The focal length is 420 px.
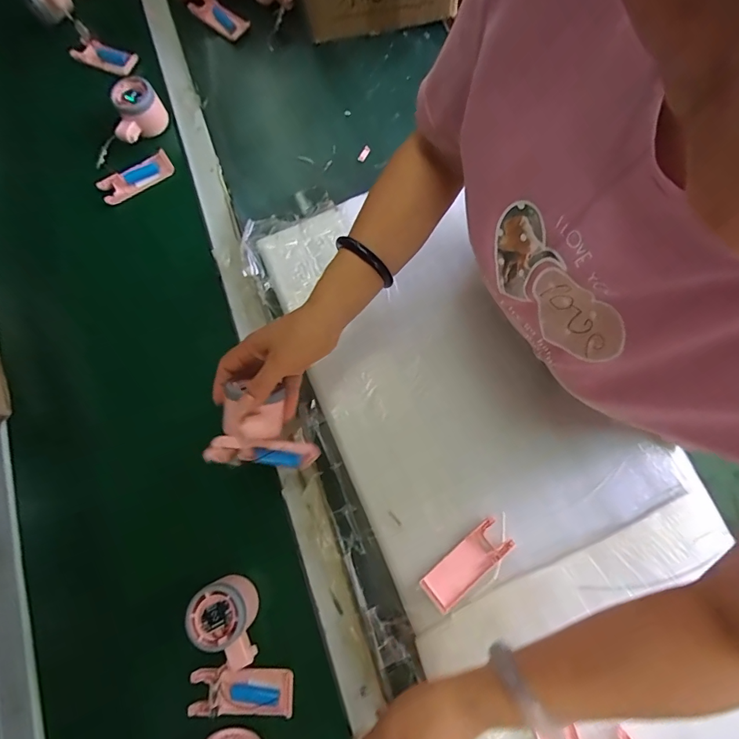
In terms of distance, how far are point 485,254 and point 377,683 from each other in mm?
431

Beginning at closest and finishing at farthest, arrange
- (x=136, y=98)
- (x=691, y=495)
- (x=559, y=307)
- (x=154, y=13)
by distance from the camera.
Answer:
(x=559, y=307) → (x=691, y=495) → (x=136, y=98) → (x=154, y=13)

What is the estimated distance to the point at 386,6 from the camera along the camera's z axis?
2.026 ft

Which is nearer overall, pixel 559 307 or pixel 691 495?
pixel 559 307

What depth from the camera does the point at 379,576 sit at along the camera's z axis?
450 mm

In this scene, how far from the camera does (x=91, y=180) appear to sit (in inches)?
23.73

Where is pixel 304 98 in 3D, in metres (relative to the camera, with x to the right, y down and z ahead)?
(-0.096, -0.403, 0.621)

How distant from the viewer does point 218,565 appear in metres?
0.712

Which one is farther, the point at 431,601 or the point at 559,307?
the point at 431,601

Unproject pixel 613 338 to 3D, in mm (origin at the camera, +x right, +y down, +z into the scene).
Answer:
(161, -20, 275)

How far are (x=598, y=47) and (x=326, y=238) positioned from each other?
0.381 metres

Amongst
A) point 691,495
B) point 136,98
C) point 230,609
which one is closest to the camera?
point 230,609

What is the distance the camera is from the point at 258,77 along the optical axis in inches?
24.89

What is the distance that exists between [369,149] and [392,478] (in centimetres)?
45.8

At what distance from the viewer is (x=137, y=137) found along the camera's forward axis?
1.951 ft

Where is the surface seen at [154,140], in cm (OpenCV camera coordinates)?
(-31.6, -33.7, 61.4)

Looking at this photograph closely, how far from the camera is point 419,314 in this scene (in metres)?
0.517

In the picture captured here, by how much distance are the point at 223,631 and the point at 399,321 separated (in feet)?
1.238

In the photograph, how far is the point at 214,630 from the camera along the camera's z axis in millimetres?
407

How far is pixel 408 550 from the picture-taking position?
17.91 inches

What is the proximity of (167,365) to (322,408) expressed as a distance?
54.2 cm

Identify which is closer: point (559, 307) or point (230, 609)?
point (559, 307)

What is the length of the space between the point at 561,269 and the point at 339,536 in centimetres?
35.0
